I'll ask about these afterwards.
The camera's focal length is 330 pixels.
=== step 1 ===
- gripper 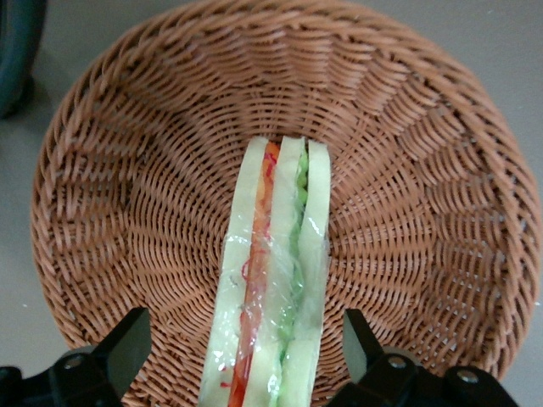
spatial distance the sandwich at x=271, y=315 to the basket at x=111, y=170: 150 millimeters.
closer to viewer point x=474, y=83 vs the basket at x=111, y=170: Point x=474, y=83.
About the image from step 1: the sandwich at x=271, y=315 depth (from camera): 145 millimeters.
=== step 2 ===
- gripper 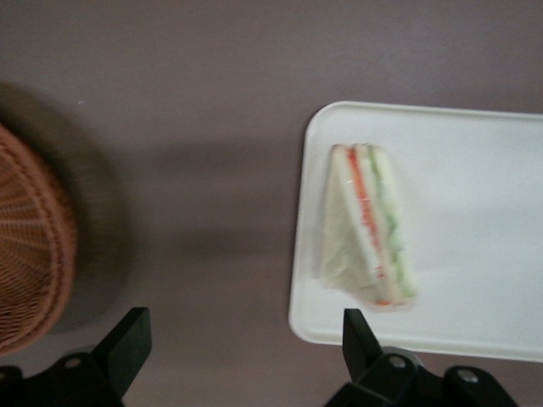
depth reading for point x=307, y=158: 325 millimeters.
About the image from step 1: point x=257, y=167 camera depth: 180 millimeters.
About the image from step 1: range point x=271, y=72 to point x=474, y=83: 106 millimeters.
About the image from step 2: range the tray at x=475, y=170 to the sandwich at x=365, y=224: 118 millimeters.
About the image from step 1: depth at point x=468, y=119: 153 millimeters.
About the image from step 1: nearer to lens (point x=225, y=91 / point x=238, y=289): Point x=238, y=289.
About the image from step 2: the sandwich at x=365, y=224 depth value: 331 millimeters.
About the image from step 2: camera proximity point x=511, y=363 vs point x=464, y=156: Point x=464, y=156.
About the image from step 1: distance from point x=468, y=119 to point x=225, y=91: 137 millimeters.
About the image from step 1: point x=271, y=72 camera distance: 194 millimeters.
